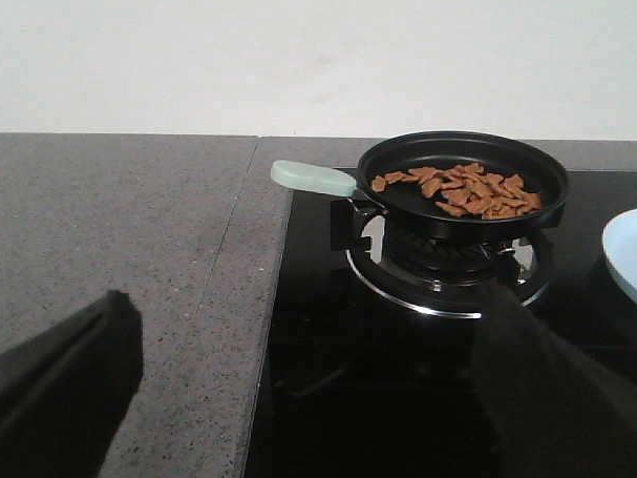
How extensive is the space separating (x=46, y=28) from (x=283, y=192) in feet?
1.194

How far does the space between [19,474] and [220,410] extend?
27.8cm

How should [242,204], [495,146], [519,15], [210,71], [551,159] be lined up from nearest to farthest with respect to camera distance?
[551,159] → [495,146] → [242,204] → [519,15] → [210,71]

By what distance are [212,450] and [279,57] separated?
48.0cm

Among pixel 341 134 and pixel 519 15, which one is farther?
pixel 341 134

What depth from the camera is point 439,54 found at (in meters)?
0.629

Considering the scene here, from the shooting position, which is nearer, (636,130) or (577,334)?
(577,334)

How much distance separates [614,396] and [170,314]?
37.4 cm

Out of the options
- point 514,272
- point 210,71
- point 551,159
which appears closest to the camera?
point 514,272

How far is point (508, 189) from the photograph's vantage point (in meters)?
0.420

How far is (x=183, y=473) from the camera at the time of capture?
302 mm

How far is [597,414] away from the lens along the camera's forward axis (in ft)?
0.244

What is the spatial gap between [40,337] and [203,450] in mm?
258

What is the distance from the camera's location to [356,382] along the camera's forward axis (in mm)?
348

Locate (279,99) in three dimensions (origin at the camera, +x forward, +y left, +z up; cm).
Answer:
(66.9, 5.1, 18.3)

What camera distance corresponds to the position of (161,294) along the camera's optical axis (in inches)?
16.90

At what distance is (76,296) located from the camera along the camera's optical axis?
1.406ft

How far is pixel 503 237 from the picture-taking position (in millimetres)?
356

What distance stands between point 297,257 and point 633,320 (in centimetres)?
27.1

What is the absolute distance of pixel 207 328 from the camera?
397mm

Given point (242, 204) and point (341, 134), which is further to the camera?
point (341, 134)

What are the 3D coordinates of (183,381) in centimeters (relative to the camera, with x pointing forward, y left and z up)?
(35.6, 9.2, -9.7)

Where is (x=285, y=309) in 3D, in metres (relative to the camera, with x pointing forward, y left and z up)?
(0.408, 0.026, -0.055)
